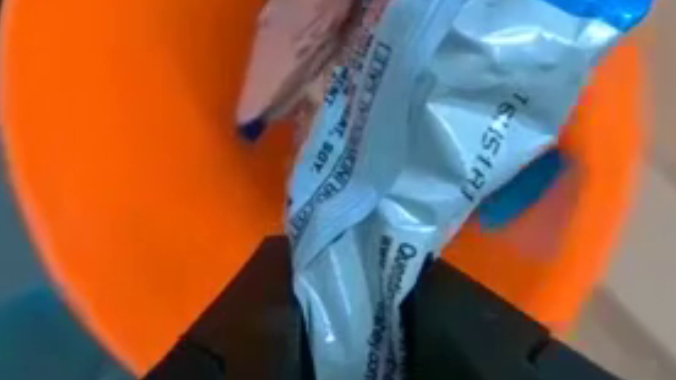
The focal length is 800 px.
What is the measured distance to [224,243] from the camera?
0.773 ft

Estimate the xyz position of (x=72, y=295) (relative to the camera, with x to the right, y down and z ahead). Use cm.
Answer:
(-6.7, 2.7, 19.8)

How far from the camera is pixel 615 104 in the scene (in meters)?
0.153

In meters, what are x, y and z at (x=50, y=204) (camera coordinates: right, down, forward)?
(-0.075, 0.004, 0.202)

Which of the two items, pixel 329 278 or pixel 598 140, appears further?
pixel 598 140

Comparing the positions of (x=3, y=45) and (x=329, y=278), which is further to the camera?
(x=3, y=45)

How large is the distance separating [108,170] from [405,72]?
0.482 ft

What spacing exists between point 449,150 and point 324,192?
16 millimetres

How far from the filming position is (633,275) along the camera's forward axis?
10.14 inches

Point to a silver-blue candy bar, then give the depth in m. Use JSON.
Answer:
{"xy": [464, 114], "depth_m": 0.088}

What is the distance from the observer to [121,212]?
216mm

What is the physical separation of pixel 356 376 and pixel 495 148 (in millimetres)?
29

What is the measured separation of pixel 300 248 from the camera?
9.2 cm

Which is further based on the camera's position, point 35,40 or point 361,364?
point 35,40

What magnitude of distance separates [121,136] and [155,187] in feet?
0.059

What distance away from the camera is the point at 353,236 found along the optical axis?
8.8cm

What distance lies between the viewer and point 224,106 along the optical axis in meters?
0.249

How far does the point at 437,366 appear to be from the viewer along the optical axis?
0.259ft
